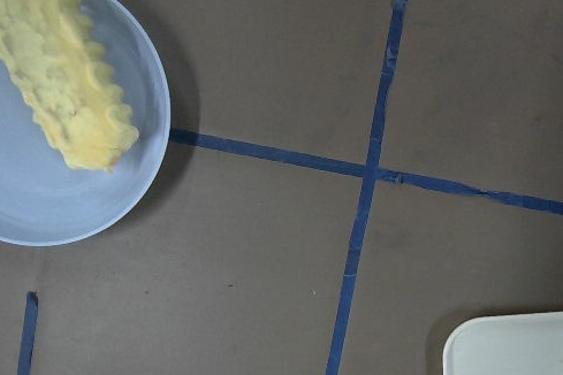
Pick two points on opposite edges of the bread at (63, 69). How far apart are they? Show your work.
Physical size ≈ 6.5 cm
Opposite edges: (18, 90), (105, 50)
Size in the image = √((105 - 18)² + (90 - 50)²) = 96 px
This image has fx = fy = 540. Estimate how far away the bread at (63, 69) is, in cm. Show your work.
Depth = focal length · physical size / size in the image = 540 · 6.5 / 96 = 36.6 cm
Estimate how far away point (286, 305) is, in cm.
43.0
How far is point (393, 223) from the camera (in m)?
0.426
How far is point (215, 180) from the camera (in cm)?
42.1
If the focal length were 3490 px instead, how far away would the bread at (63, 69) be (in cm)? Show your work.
Depth = focal length · physical size / size in the image = 3490 · 6.5 / 96 = 236.3 cm
